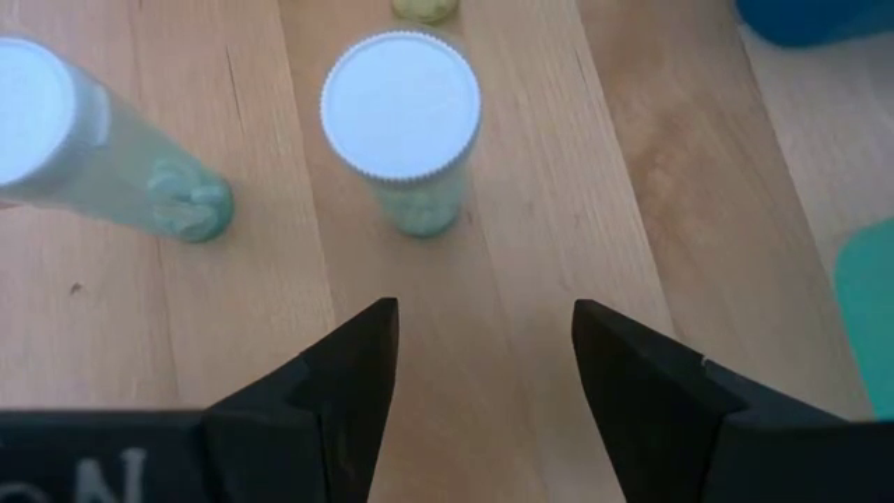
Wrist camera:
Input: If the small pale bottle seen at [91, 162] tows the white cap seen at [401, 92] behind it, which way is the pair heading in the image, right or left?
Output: left
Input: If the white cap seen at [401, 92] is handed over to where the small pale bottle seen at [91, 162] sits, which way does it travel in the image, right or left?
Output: left
